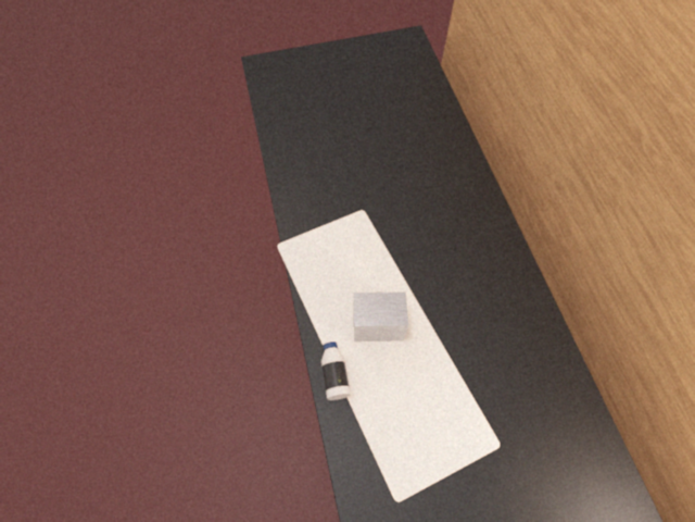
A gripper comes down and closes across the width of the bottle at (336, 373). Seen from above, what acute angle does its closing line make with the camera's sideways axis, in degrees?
9
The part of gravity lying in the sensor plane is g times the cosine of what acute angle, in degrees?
63
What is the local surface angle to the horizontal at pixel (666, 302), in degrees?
90
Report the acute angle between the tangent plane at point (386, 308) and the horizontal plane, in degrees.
0
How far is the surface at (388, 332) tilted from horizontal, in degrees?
90
